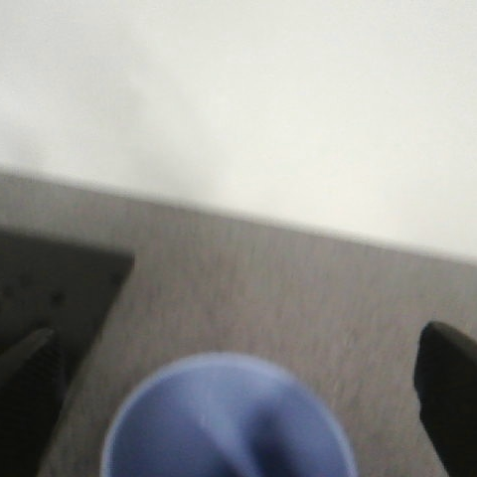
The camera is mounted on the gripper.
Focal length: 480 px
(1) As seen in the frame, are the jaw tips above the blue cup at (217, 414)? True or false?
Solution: True
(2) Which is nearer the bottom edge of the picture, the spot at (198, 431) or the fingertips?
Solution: The spot at (198, 431)
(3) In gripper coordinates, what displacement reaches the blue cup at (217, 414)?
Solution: 1.2 centimetres left, 7.8 centimetres down, 7.0 centimetres forward
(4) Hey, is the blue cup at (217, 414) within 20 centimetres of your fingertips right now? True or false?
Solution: True
